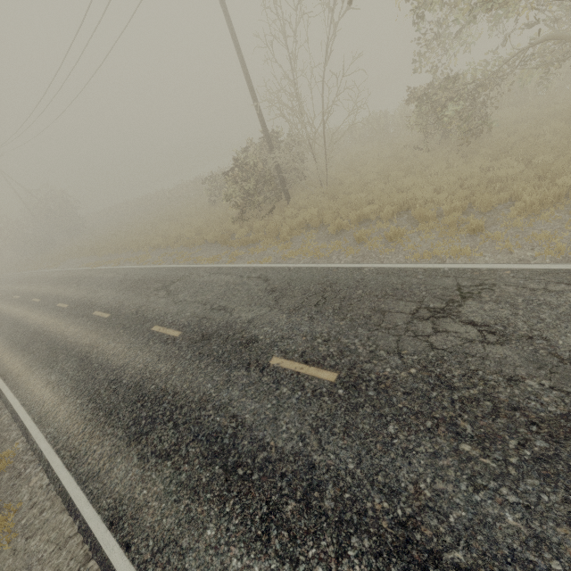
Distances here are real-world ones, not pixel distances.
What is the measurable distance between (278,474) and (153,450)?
2.62 metres

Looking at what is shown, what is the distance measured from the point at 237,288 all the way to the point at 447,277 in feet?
19.3

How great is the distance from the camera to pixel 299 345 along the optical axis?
19.6ft

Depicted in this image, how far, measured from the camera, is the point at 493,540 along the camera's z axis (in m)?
2.81

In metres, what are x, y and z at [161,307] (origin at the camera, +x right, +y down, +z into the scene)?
(-4.39, 0.77, 10.08)

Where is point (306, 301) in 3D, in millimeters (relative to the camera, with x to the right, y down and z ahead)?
(532, 396, 7242)

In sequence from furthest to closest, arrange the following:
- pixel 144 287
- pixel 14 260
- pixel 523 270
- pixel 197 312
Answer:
pixel 14 260 → pixel 144 287 → pixel 197 312 → pixel 523 270

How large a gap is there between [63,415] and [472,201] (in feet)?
41.6

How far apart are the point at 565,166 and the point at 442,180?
11.0 ft

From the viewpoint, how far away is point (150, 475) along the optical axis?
485 cm

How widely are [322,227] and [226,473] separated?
906 centimetres

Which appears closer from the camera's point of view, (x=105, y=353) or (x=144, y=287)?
(x=105, y=353)

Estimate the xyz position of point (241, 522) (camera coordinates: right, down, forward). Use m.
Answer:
(-0.58, 3.13, 3.78)

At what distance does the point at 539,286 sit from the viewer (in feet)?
16.7

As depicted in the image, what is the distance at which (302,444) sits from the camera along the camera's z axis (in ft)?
14.0

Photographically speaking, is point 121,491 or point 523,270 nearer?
point 121,491

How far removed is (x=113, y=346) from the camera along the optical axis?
899 cm

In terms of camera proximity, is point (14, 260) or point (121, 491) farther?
point (14, 260)

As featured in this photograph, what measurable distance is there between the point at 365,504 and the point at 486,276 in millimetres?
4822

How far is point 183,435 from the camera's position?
17.2ft

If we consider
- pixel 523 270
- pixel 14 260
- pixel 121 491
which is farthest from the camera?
pixel 14 260
